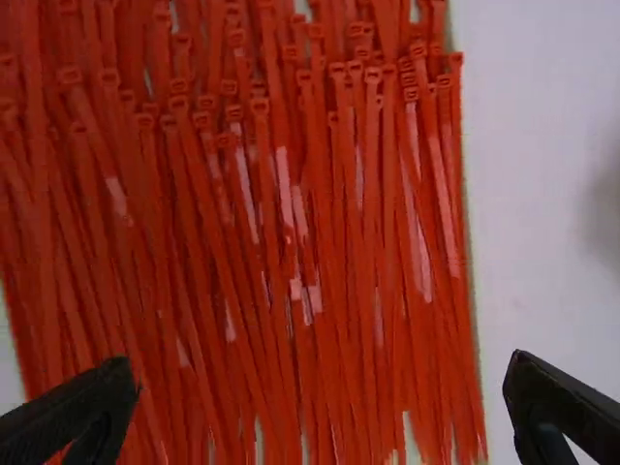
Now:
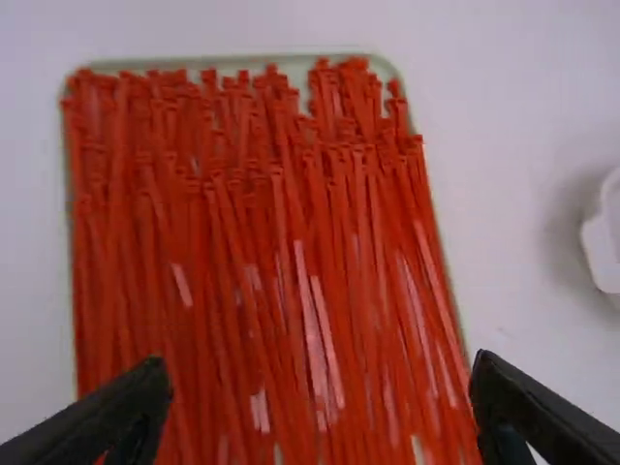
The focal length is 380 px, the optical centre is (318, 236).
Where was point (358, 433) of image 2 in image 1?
[345, 413]
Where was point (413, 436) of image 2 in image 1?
[405, 412]
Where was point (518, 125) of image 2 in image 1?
[591, 40]
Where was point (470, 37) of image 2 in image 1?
out of view
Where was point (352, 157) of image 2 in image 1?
[364, 83]
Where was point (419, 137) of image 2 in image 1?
[459, 55]
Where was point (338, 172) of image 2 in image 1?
[344, 103]
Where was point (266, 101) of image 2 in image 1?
out of view
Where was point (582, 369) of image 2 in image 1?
[597, 346]
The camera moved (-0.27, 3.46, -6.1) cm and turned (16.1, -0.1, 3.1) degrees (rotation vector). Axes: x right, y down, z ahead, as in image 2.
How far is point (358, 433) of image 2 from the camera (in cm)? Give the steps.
In image 1: (345, 413)
Lens distortion: small
With the camera's turn undone = (345, 413) rotated by (-16.1, 0.1, -3.1) degrees = (366, 565)
Disparity in y = 565 − 433 = 132 px
Pixels from centre = 565 − 236 = 329 px
Depth = (focal length × move down − pixels from centre × move ahead) ÷ disparity = (380 × 3.46 − 329 × (-6.1)) ÷ 132 = (1314.8 − (-2006.9)) ÷ 132 = 3321.7 ÷ 132 = 25.2 cm
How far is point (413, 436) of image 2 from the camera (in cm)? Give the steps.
In image 1: (405, 412)
Lens distortion: small
With the camera's turn undone = (405, 412) rotated by (-16.1, 0.1, -3.1) degrees = (438, 559)
Disparity in y = 559 − 436 = 123 px
Pixels from centre = 559 − 236 = 323 px
Depth = (focal length × move down − pixels from centre × move ahead) ÷ disparity = (380 × 3.46 − 323 × (-6.1)) ÷ 123 = (1314.8 − (-1970.3)) ÷ 123 = 3285.1 ÷ 123 = 26.7 cm
